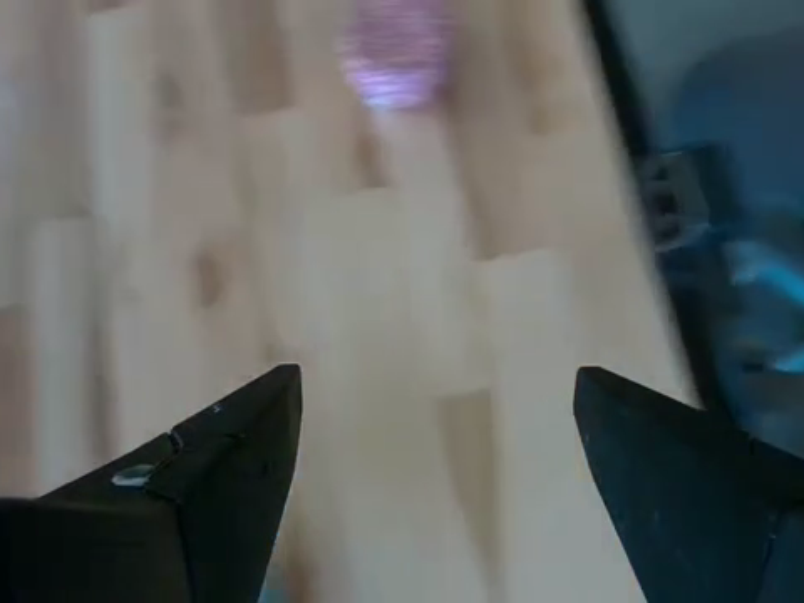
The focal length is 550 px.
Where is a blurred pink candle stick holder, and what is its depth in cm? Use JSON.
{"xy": [399, 41], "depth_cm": 32.4}
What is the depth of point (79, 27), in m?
0.390
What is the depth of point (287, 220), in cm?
34.6
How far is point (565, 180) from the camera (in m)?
0.346
